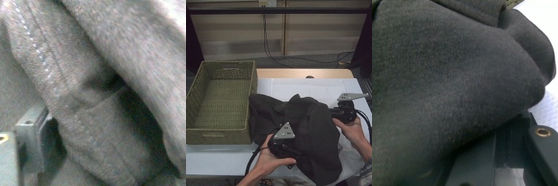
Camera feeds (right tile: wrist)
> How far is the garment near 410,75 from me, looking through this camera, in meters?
Roughly 0.07m from the viewpoint.
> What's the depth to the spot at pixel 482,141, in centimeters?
Roughly 7cm.
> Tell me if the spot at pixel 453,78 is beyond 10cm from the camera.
no
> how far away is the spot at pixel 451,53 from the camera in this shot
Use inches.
Somewhere near 3in.
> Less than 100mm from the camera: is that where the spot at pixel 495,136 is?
yes
